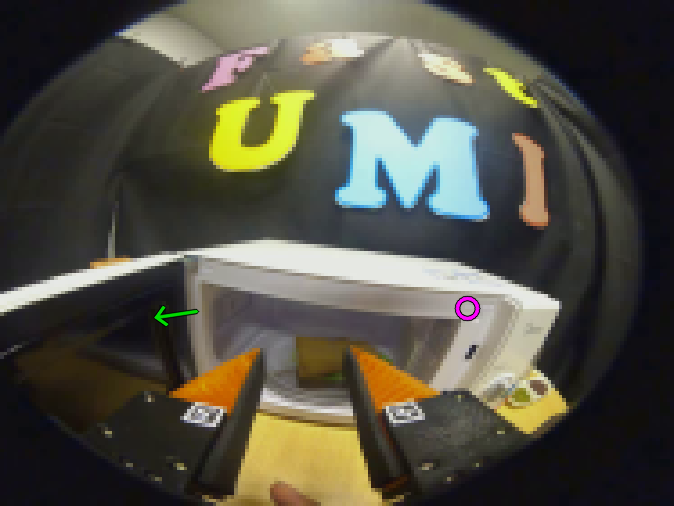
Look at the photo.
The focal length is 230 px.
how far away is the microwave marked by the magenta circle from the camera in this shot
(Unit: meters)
0.172
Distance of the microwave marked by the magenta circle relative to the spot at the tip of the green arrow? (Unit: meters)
0.283
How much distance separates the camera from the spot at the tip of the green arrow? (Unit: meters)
0.159
